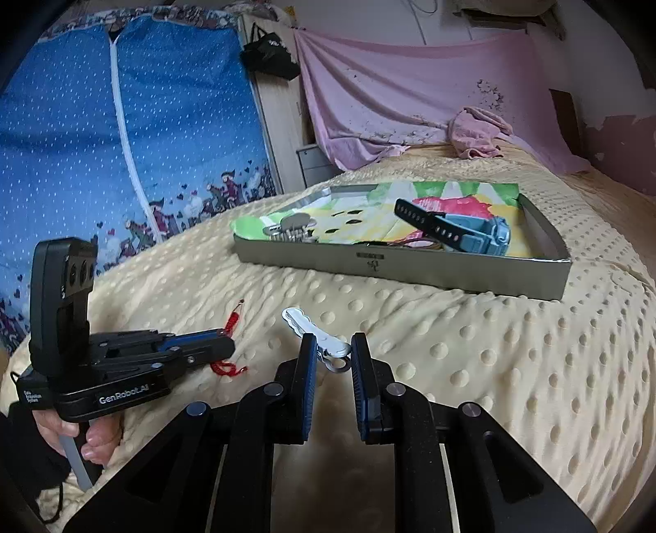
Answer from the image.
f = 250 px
Camera distance of the white hair clip @ (304, 324)? No need to be exact. 145mm
Camera distance of the watch @ (472, 232)? No need to be exact. 168mm
Camera distance of the point at (426, 205)? No need to be exact. 356mm
Camera distance of the point at (289, 469)? No need to be exact. 89mm
Camera distance of the point at (266, 102)? No need to be exact. 1187mm
Camera distance of the point at (196, 162)? No need to be exact. 849mm
Give me the depth of the point at (363, 417). No need to be exact. 67mm
What is the depth value of the point at (238, 124)? No need to be exact. 990mm
